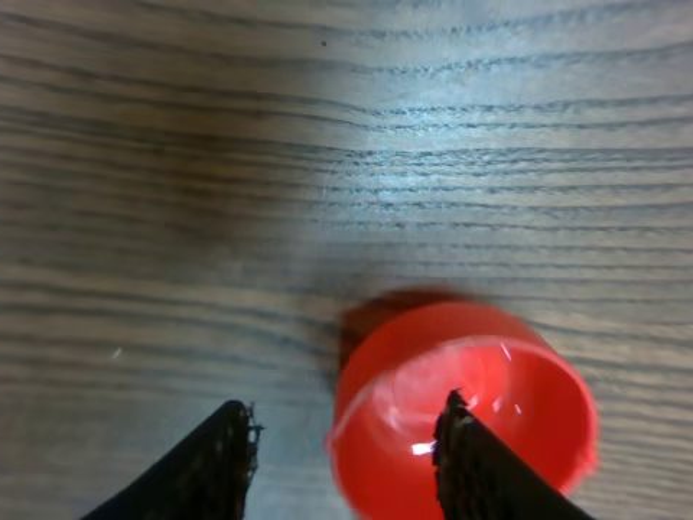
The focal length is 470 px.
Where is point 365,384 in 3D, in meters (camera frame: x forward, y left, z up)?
(0.110, -0.005, -0.029)

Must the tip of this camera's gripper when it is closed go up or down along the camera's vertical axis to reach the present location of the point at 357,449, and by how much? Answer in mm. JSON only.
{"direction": "down", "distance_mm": 18}

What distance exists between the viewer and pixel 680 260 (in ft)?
0.445

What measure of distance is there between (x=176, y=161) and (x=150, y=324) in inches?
1.77

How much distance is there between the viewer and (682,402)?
0.149m

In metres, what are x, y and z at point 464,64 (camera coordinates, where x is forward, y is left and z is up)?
(0.117, -0.029, 0.049)

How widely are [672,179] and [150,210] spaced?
0.141 m

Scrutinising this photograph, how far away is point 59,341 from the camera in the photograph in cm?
12.7

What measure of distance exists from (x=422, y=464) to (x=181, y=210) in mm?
101

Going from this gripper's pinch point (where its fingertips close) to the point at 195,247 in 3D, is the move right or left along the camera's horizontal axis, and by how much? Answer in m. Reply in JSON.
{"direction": "left", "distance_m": 0.040}

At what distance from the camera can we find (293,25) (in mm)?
112

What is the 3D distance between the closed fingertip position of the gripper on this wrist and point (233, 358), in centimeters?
5.0

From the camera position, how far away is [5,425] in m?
0.133

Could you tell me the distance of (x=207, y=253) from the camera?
0.124 m

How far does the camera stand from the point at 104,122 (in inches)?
4.49

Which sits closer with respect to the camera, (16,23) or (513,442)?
(16,23)

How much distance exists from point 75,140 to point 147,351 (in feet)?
0.190

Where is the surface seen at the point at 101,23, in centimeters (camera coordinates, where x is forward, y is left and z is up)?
(10.8, 5.7, 5.5)

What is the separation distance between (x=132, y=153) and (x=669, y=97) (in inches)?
5.52

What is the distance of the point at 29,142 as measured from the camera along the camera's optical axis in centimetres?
11.4

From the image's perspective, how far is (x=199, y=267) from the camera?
12.5cm

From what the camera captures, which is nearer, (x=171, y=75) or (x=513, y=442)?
(x=171, y=75)

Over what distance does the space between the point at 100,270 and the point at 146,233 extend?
0.053 feet

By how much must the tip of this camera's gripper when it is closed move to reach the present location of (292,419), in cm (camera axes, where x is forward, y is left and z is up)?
(4.4, 1.6, -1.3)
